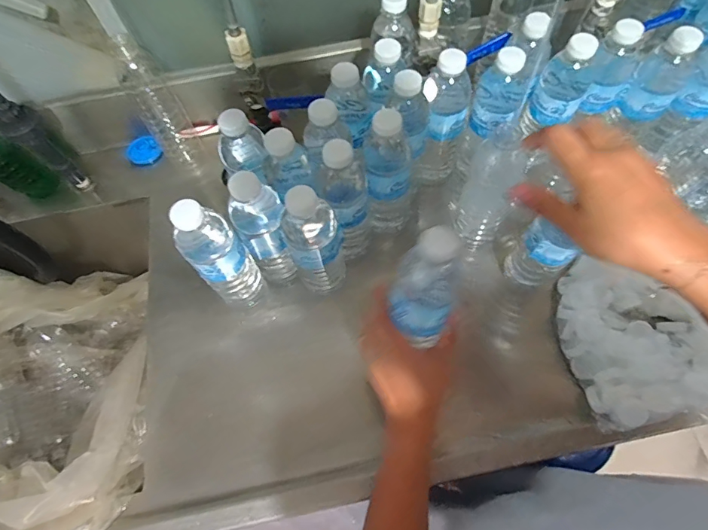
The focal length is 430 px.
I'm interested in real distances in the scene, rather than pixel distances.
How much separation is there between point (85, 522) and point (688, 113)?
0.871 meters

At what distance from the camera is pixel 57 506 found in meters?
0.442

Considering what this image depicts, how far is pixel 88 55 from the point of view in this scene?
692 mm

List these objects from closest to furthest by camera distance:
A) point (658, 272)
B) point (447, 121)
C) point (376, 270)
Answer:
point (658, 272), point (447, 121), point (376, 270)

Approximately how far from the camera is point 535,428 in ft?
1.657

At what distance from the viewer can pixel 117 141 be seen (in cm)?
75.7

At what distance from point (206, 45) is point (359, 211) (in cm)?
45.0

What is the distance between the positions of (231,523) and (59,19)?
2.480ft

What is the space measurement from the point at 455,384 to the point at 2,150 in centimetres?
75.8

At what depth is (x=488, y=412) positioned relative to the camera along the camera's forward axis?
64.5 cm

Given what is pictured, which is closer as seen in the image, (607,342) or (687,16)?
(607,342)

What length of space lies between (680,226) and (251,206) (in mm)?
370

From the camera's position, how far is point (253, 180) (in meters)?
0.443

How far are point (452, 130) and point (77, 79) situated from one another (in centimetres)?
59.8

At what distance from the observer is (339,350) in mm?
599

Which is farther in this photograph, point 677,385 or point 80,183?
point 80,183

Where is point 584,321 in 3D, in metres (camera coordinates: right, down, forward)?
(0.276, 0.068, 0.516)

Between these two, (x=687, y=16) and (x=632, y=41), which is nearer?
(x=632, y=41)

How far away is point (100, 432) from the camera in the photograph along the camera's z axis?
465 millimetres

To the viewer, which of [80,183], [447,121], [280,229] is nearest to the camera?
[280,229]

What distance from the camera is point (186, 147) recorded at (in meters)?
0.701

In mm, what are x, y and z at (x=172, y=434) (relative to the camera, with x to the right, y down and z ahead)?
(-228, 212, 538)

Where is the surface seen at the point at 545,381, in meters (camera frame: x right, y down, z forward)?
(0.270, 0.164, 0.605)
